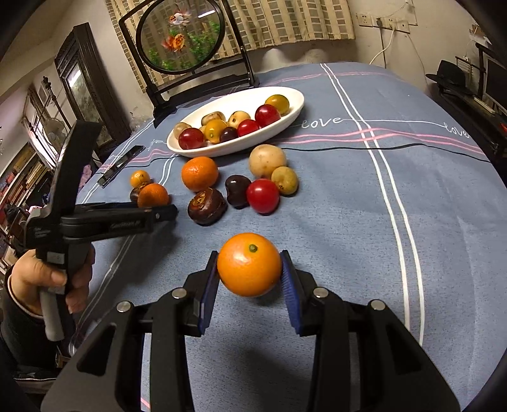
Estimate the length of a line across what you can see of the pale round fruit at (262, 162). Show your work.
True size ≈ 4.0 cm
Opposite edges: (251, 172), (280, 148)
Apparent size = sqrt((280 - 251)^2 + (172 - 148)^2) = 38 px
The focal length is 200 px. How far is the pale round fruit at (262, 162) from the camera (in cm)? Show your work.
Distance from the camera = focal length * true size / apparent size = 200 * 4.0 / 38 = 21.1 cm
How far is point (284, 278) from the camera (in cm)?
10.0
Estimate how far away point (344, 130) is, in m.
0.226
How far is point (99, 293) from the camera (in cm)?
17.1
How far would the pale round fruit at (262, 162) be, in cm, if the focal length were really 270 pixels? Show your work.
Distance from the camera = focal length * true size / apparent size = 270 * 4.0 / 38 = 28.4 cm
